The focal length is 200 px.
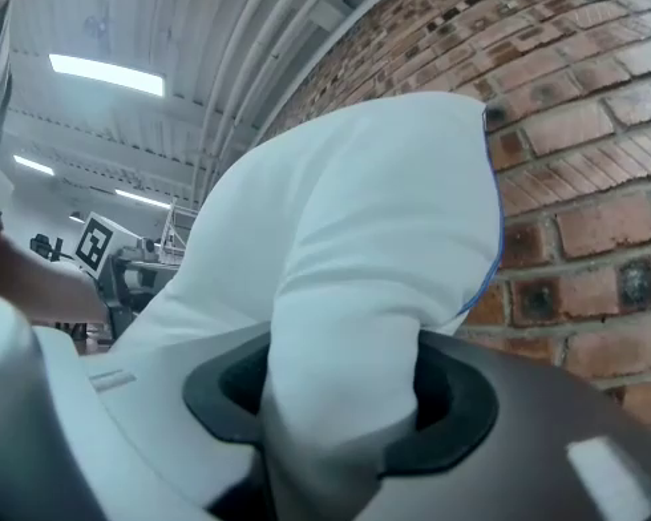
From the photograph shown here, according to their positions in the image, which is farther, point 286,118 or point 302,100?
point 286,118

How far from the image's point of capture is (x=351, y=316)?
77mm

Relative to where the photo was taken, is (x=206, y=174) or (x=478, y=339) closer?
(x=478, y=339)

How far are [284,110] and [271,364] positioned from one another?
1.421 meters

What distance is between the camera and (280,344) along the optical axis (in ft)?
0.271

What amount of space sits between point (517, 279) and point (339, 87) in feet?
2.464

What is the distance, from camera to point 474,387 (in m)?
0.052

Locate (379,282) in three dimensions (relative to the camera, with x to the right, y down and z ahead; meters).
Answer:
(0.023, 0.010, 0.083)

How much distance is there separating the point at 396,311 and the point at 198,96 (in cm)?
267.3

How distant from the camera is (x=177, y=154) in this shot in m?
2.600

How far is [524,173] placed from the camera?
153 mm

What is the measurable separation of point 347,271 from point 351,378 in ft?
0.137

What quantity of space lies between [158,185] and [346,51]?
15.140 ft

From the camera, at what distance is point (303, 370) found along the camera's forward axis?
7.5cm

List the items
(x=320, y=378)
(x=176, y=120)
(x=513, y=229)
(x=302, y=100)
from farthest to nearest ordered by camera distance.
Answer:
(x=176, y=120) → (x=302, y=100) → (x=513, y=229) → (x=320, y=378)

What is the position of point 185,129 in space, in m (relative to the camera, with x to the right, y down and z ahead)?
(-1.922, -1.655, 2.037)

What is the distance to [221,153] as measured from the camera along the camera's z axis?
197.6cm

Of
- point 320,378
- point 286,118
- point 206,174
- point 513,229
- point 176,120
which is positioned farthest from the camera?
point 206,174

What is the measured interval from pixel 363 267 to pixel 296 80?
1.557 meters

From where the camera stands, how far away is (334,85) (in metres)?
0.576

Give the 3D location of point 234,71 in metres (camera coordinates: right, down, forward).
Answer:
(-0.850, -1.614, 1.217)

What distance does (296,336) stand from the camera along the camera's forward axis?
3.20 inches

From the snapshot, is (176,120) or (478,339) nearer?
(478,339)
